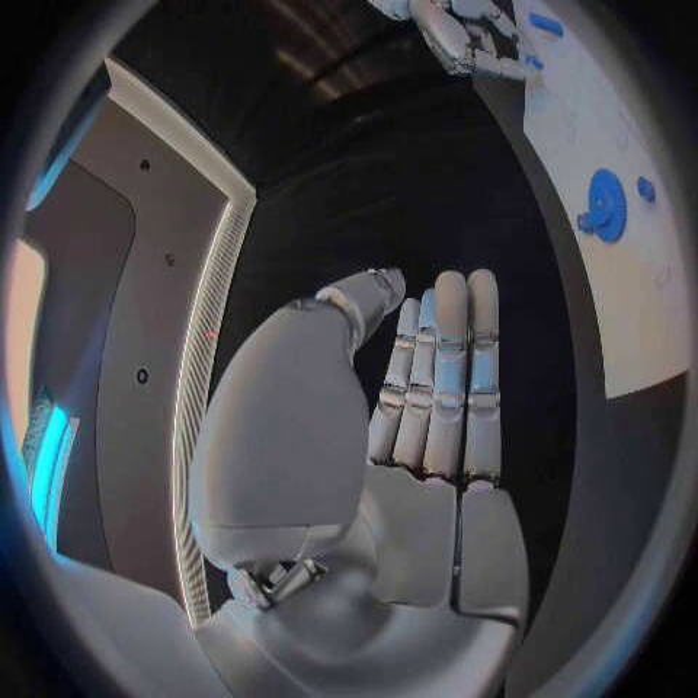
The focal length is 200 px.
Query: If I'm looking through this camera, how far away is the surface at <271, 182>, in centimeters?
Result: 115.7 centimeters
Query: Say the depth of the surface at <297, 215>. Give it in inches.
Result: 36.4 inches
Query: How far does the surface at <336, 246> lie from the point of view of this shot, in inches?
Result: 29.8 inches
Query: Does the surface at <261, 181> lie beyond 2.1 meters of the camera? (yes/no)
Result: No
